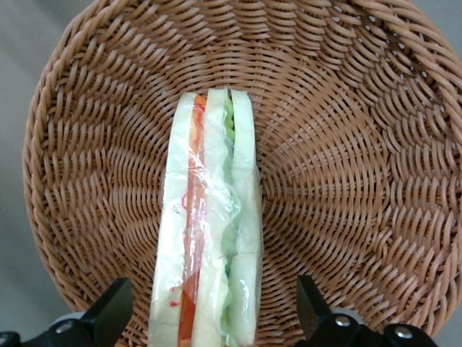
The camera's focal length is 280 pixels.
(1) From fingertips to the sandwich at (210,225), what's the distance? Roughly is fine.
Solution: 4 centimetres from the fingertips.
